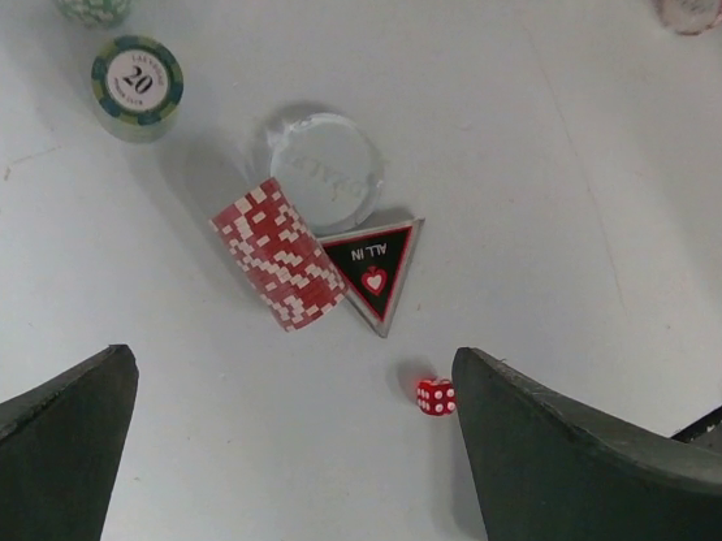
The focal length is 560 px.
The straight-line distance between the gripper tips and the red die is 18.6cm.
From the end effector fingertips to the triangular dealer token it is 16.7cm.
